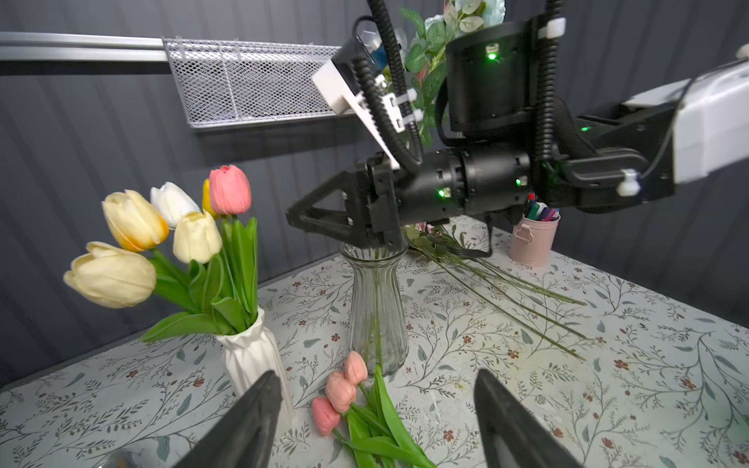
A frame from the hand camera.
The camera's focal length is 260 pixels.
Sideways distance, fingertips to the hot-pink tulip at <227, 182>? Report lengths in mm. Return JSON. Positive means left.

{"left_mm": 129}

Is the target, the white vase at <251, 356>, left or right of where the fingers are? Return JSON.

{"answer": "left"}

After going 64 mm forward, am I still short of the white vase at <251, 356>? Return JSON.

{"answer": true}

